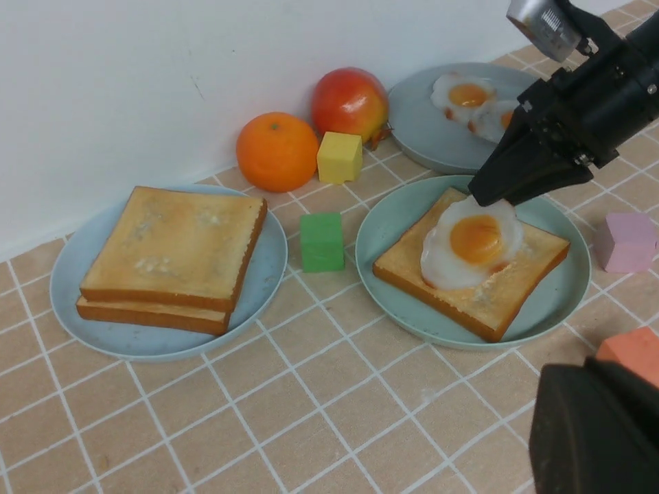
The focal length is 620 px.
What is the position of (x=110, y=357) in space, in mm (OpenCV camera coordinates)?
(-166, 84, 474)

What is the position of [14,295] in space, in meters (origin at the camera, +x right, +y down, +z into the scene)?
(-0.263, 0.041, 0.524)

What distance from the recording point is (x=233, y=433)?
423 millimetres

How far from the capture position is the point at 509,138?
44.1 centimetres

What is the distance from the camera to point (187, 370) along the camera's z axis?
1.517ft

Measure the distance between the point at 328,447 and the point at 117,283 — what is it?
202 millimetres

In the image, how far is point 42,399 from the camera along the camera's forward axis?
0.448 meters

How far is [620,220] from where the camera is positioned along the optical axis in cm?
51.9

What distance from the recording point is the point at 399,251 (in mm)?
516

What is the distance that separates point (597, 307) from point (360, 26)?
1.123ft

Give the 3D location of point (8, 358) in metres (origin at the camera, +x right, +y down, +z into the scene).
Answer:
(-0.243, 0.085, 0.476)

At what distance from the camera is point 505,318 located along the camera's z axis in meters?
0.463

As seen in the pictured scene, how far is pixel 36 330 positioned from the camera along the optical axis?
1.628 ft

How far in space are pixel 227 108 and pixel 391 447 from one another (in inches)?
13.48

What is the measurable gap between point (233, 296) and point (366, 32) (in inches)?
12.20

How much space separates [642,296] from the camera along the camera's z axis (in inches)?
19.76

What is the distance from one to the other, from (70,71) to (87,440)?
0.273 meters

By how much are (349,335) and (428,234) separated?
10.2cm
